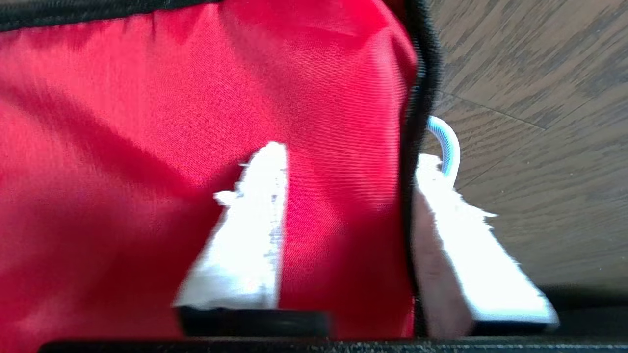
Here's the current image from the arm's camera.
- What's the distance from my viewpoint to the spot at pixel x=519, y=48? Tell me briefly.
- Estimated at 15.9 centimetres.
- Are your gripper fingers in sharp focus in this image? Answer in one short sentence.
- No, the fingers look blurry, especially toward the bottom of the view.
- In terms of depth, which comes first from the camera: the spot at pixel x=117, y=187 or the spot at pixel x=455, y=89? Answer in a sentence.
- That's the spot at pixel x=117, y=187.
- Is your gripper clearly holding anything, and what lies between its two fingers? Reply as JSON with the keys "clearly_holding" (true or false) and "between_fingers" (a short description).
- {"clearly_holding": false, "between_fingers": "the black-trimmed edge of a red fabric item"}
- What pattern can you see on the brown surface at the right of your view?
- Wood grain
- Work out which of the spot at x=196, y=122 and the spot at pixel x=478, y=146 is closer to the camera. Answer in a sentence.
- It's the spot at x=196, y=122.
